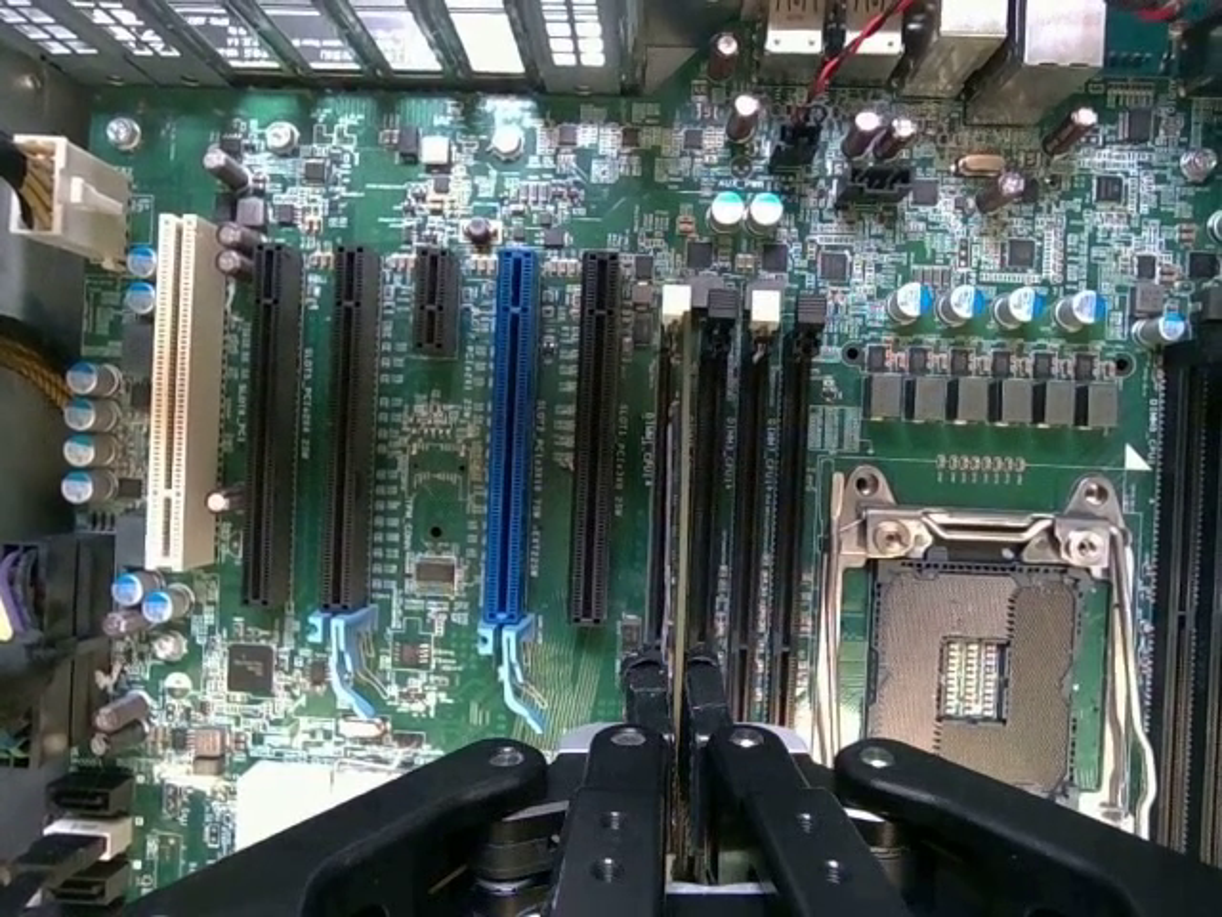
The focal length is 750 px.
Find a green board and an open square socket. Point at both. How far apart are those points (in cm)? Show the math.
Green board: pixel (459, 191), depth ≈ 19.0 cm
Open square socket: pixel (970, 660), depth ≈ 18.3 cm
Difference across the image ≈ 17.3 cm
Depth difference = 19.0 - 18.3 = 0.7 cm
Distance = √(difference across the image² + depth difference²) = √(17.3² + 0.7²) = 17.3 cm
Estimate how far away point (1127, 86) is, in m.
0.18
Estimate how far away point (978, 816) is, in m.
0.09
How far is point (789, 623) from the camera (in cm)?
18.4
